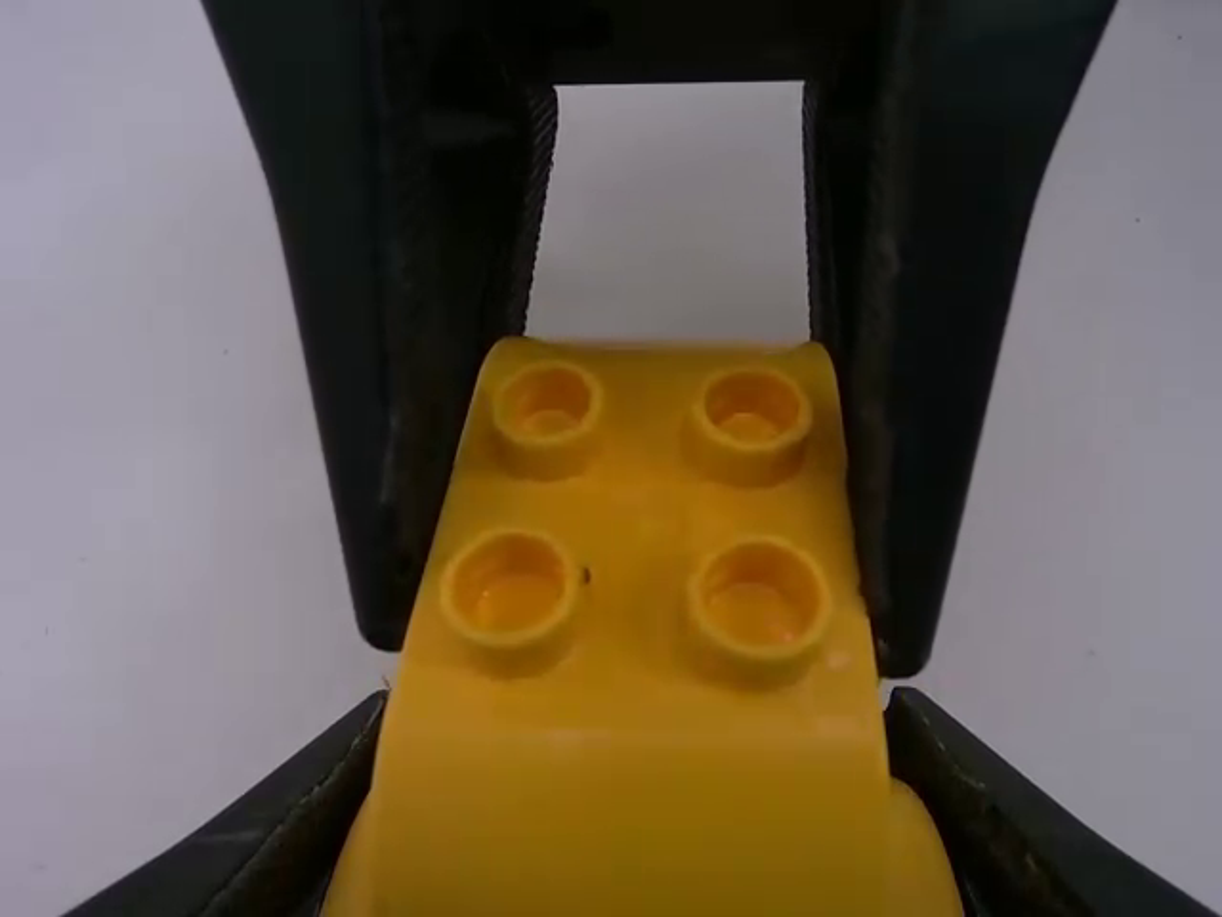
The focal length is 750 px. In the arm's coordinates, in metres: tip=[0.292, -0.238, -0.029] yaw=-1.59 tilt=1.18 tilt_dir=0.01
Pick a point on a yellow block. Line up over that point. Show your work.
Yellow block: at (640, 660)
Going straight down, the gripper lands at: (631, 736)
Gap right in the picture: about 0.004 m
Gap up in the picture: about -0.011 m, after correcting for the viewing angle (in raw pixels, the point is above the landing spot)
Picture right, in the arm's axes = (cos(yaw), sin(yaw)) = (cos(-1.59), sin(-1.59)) = (-0.019, -1.000)
Picture up, in the arm's axes = (-sin(yaw), cos(yaw)) = (1.000, -0.019)
Move = gap right * picture right + gap up * picture up = 0.004 * (-0.019, -1.000) + (-0.011) * (1.000, -0.019) = (-0.011, -0.004) m
Goal = tip + move = (0.292, -0.238) + (-0.011, -0.004) = (0.281, -0.242) m
Length of the move = sqrt((-0.011)^2 + (-0.004)^2) = 0.012 m
Lined up before moving (within 0.02 m)? 0.012 < 0.02, so yes
